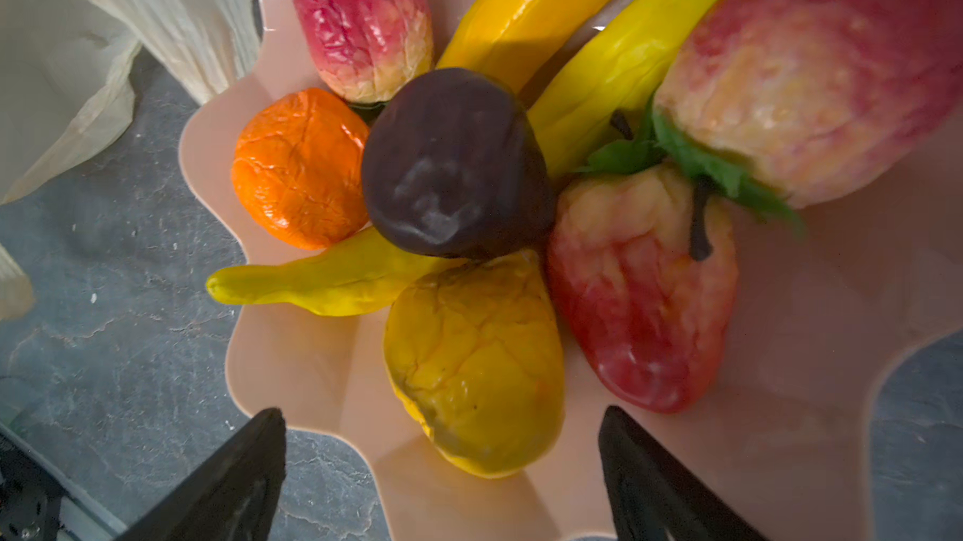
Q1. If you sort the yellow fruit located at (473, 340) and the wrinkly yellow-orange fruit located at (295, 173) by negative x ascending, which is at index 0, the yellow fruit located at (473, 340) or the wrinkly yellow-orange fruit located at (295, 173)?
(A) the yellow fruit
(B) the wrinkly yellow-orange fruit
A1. (A)

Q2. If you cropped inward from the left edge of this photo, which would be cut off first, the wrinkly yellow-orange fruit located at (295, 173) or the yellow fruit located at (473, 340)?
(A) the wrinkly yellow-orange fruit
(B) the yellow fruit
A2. (A)

